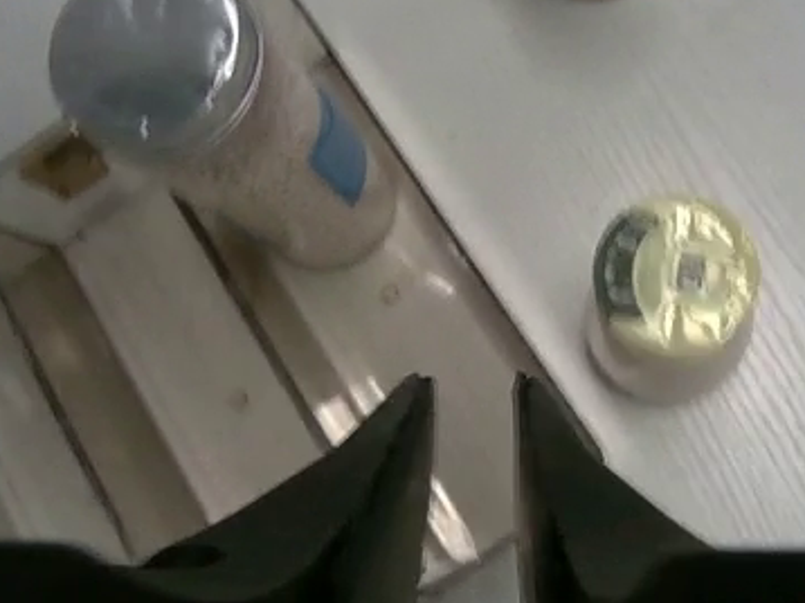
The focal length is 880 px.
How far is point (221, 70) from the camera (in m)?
0.23
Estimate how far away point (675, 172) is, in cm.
36.5
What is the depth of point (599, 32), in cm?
38.2
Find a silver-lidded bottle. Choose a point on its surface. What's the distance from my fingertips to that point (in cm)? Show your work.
Where the fingertips would meet: at (473, 397), depth ≈ 14.9 cm
Silver-lidded bottle: at (167, 77), depth ≈ 23.5 cm
Ahead = object depth - fingertip depth = 23.5 - 14.9 = 8.6 cm
Right of the fingertips ≈ -8.6 cm
Down from the fingertips ≈ -7.6 cm
Total distance = sqrt(ahead^2 + right^2 + down^2) = sqrt(8.6^2 + (-8.6)^2 + (-7.6)^2) = 14.3 cm
